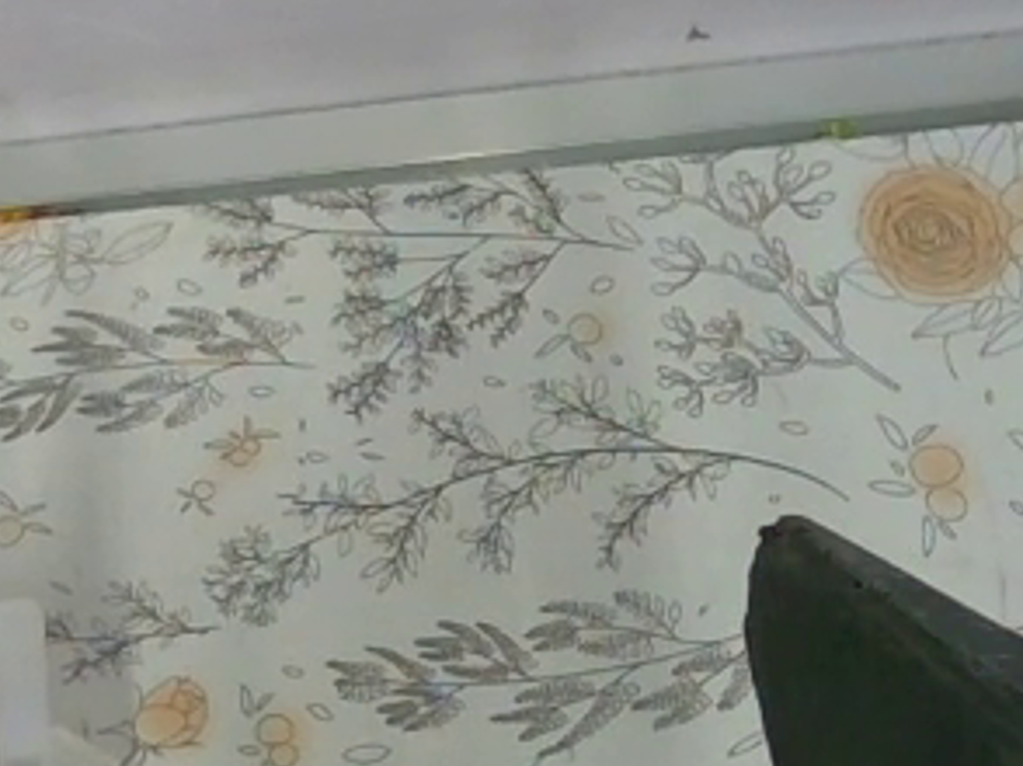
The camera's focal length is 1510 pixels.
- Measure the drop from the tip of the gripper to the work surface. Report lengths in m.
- about 0.227 m
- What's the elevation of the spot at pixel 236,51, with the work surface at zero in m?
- about 0.019 m
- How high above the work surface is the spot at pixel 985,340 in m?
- about 0.000 m
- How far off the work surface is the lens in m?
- about 0.373 m
